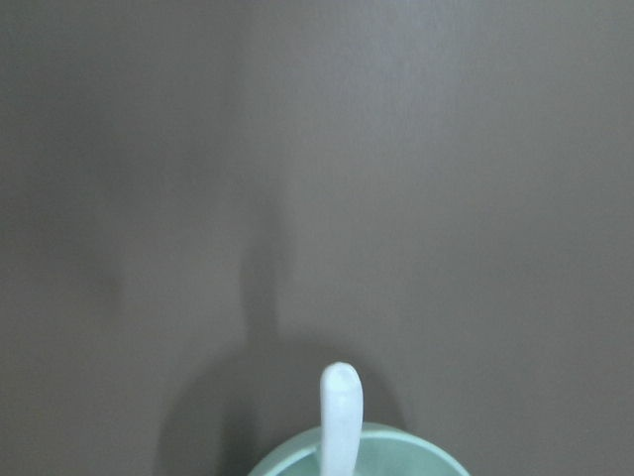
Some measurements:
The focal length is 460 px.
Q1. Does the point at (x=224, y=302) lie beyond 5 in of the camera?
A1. yes

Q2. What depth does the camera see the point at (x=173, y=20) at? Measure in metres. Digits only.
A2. 0.229

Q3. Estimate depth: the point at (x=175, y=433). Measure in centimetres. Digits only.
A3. 23.1

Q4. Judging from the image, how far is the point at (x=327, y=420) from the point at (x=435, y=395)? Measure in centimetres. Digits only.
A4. 11.3

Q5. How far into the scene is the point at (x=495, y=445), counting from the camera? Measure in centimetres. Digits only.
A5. 27.6

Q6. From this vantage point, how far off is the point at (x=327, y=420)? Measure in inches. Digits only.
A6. 6.9

